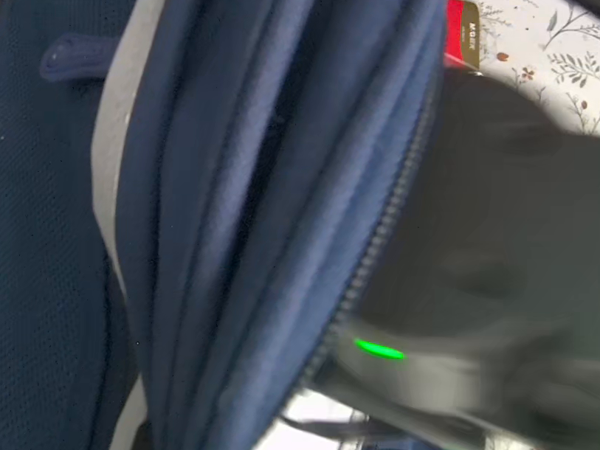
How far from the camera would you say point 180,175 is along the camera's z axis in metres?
0.076

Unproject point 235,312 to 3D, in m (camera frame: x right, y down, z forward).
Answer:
(-0.009, 0.011, 0.068)

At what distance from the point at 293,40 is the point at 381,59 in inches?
0.48

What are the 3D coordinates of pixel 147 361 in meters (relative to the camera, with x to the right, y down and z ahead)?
(-0.024, 0.020, 0.077)

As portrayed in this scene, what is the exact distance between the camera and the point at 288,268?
0.220 feet

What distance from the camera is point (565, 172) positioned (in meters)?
0.102

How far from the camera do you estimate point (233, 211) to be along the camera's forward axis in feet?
0.231

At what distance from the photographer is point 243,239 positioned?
72 mm

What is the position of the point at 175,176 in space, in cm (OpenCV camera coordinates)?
(-2.0, -0.7, 7.7)

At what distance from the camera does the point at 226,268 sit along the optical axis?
0.233 feet

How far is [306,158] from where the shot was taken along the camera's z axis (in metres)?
0.070

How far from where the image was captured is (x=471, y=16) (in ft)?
1.641

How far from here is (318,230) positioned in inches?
2.67
